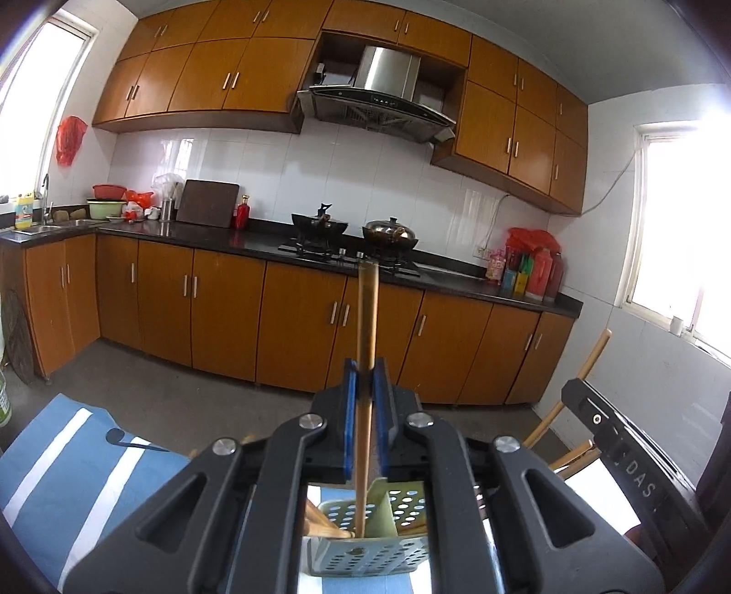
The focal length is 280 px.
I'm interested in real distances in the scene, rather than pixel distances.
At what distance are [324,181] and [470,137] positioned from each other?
0.94 m

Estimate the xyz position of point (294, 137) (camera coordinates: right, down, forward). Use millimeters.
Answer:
(-454, -1039, 1566)

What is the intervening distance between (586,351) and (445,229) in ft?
4.21

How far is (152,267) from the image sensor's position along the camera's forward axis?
1.13 m

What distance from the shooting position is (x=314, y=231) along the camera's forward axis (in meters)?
1.38

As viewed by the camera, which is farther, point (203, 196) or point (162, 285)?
point (203, 196)

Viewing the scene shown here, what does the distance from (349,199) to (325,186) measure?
0.18m

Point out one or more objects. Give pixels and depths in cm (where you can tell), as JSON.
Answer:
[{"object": "dark countertop", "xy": [228, 237]}, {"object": "steel range hood", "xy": [379, 100], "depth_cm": 116.3}, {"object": "grey floor", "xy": [137, 370], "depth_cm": 116.2}]

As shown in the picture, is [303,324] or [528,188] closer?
[303,324]

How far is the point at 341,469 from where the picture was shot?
6.5cm

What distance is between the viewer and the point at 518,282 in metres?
1.76

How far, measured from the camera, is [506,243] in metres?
1.84

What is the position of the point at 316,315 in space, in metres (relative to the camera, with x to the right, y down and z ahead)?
(-0.227, 0.083, 1.311)

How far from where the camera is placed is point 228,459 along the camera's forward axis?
0.201 ft

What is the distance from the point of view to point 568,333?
1.53 meters

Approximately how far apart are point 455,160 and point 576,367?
5.057 feet

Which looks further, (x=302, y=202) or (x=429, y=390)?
(x=302, y=202)

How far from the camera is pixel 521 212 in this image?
1858mm
